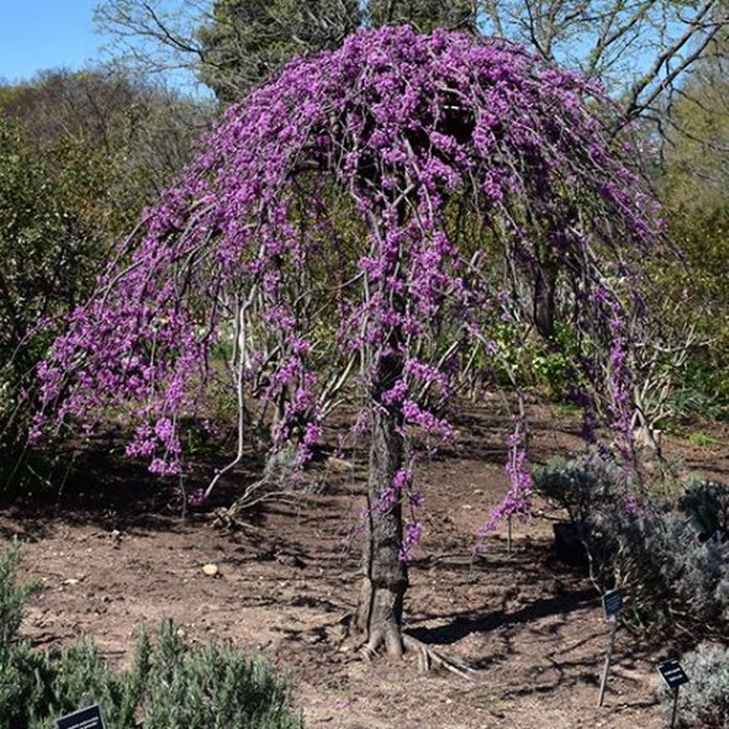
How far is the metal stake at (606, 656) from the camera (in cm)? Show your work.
Edges: (614, 617), (600, 707)
True span ≈ 35.6 cm
Span in pixels = sqrt((614 - 600)^2 + (707 - 617)^2) = 91 px
Focal length ≈ 1160 px
Distance = focal length * true span / span in pixels = 1160 * 35.6 / 91 = 453.8 cm
